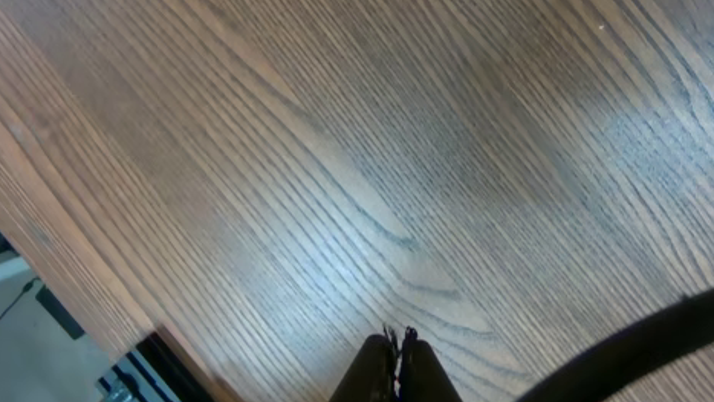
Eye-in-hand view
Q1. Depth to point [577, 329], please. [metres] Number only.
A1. 0.253

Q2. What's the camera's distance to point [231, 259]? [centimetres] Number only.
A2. 32.7

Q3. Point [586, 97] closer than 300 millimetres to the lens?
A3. yes

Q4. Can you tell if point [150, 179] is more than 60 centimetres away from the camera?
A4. no

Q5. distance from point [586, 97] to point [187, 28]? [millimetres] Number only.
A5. 221

